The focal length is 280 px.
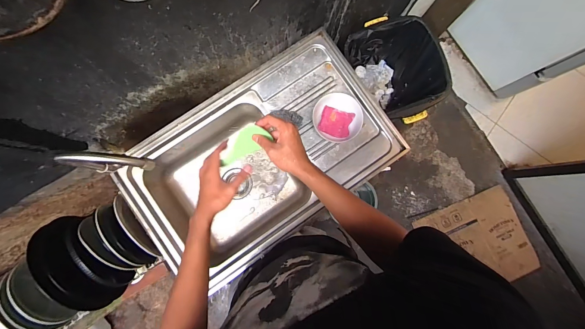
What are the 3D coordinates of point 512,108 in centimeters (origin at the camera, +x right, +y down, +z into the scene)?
(159.3, -40.7, 200.4)

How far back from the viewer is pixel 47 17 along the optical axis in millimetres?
368

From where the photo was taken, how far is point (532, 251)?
5.291 ft

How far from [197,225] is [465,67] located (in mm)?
1814

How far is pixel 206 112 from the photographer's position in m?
0.835

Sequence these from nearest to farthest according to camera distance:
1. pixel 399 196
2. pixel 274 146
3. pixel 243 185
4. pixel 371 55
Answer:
1. pixel 274 146
2. pixel 243 185
3. pixel 371 55
4. pixel 399 196

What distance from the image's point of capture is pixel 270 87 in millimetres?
867

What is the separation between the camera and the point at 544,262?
1765 mm

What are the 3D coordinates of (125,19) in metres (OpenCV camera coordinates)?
(-0.295, -0.256, 0.487)

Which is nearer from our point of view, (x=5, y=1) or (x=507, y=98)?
(x=5, y=1)

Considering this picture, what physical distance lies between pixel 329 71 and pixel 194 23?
0.437 m

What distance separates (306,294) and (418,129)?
1.543 metres

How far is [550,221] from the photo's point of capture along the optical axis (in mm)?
1584

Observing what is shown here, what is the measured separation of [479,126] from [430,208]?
567mm

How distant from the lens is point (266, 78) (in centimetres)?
86.4

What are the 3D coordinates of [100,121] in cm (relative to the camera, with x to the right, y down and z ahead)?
(-48.9, -11.1, 70.4)

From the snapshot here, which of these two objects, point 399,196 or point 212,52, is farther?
point 399,196

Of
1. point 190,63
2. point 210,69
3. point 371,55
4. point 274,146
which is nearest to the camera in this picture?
point 274,146

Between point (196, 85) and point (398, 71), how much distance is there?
3.242 feet

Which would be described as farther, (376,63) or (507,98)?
(507,98)

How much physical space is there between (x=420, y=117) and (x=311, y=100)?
0.506 m

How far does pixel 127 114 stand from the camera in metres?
0.751

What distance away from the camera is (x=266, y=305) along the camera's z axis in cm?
36.5
